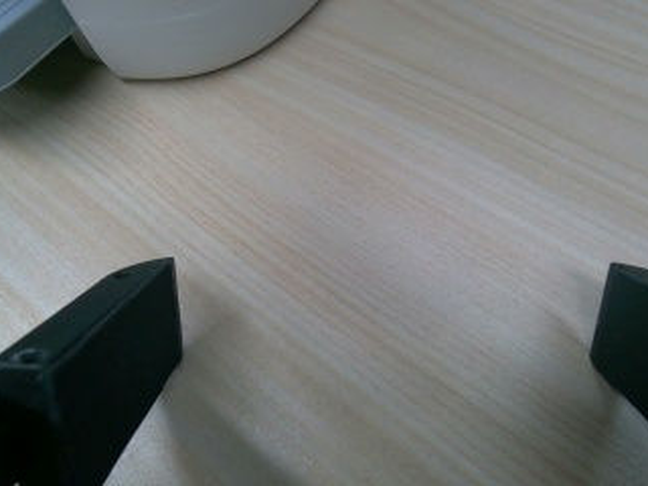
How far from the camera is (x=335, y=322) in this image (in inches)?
4.03

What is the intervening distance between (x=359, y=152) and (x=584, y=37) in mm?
91

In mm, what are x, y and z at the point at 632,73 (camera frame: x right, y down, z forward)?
(99, -54, 136)

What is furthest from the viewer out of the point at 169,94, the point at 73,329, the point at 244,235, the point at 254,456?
the point at 169,94

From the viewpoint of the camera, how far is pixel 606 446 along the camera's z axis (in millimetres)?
88

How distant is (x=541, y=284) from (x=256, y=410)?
0.07 m

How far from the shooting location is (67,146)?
12.9 centimetres

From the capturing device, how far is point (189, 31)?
12.0 cm

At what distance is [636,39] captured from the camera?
143mm

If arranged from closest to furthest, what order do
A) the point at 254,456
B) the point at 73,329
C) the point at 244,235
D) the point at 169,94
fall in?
1. the point at 73,329
2. the point at 254,456
3. the point at 244,235
4. the point at 169,94

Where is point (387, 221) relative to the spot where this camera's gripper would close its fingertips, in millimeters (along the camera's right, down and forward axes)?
(3, -12, 2)

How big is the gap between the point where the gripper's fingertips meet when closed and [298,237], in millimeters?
21

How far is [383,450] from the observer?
9.0cm

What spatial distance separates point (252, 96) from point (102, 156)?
0.05m

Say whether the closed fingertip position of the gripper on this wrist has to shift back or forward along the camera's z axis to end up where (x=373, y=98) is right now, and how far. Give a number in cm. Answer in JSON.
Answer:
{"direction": "forward", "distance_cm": 2.2}

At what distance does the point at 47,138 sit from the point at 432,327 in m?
0.12

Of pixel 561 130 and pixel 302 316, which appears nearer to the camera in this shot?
pixel 302 316

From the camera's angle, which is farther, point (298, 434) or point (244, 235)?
point (244, 235)

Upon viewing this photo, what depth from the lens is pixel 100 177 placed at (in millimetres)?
124

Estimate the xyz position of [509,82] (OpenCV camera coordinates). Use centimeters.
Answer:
(5.8, -5.1, 13.5)

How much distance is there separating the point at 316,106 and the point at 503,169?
57 mm

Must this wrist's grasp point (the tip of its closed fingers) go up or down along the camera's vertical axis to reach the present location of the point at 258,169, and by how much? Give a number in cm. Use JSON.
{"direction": "up", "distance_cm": 2.7}

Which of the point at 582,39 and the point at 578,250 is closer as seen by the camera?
the point at 578,250

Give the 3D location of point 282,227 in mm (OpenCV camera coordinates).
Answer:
(-11, -4, 114)

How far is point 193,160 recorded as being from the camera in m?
0.12

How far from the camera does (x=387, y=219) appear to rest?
0.11 meters

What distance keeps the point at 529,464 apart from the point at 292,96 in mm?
114
